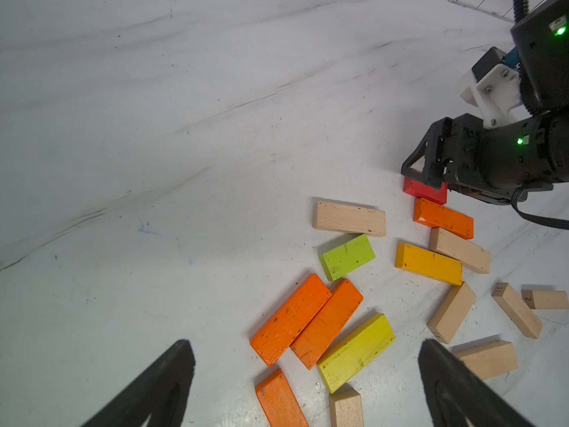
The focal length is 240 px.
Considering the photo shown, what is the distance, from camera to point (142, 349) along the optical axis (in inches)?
8.54

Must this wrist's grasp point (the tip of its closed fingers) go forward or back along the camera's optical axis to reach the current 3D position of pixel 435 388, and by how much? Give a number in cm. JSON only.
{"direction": "back", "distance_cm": 1.7}

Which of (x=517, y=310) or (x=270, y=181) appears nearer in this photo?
(x=270, y=181)

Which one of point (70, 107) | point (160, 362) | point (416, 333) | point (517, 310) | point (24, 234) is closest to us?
point (160, 362)

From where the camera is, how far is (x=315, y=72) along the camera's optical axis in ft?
1.07

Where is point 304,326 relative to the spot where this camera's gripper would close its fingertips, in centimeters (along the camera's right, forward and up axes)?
(1.4, 14.4, -5.5)

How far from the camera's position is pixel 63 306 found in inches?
8.32

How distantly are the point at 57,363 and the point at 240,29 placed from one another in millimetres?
370

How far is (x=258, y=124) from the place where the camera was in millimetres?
288

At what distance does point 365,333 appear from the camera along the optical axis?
0.25m

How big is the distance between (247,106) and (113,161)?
14.8 centimetres

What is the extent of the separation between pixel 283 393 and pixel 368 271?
5.90 inches

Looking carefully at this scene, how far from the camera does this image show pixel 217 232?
0.825ft

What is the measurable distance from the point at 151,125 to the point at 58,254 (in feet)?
0.45

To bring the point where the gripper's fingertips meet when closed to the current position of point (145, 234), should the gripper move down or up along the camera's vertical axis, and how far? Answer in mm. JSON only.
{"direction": "up", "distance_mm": 32}

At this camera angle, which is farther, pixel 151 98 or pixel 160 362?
pixel 151 98

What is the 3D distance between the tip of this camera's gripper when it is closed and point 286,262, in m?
0.17

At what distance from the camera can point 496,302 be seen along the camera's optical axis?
1.042 feet

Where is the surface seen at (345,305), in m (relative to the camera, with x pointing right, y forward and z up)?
(0.066, 0.253, -0.092)

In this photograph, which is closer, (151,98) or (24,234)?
(24,234)

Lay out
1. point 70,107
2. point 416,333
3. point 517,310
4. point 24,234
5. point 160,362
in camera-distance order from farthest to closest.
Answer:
1. point 517,310
2. point 416,333
3. point 70,107
4. point 24,234
5. point 160,362

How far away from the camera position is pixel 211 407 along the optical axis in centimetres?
21.8

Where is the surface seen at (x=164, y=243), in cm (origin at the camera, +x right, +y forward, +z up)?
(-11.4, 23.8, -2.7)

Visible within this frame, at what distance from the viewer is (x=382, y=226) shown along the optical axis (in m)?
0.28

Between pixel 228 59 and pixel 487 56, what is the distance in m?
0.29

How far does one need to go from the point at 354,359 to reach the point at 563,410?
343 millimetres

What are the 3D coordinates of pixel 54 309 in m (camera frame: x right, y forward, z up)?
(-0.187, 0.210, -0.074)
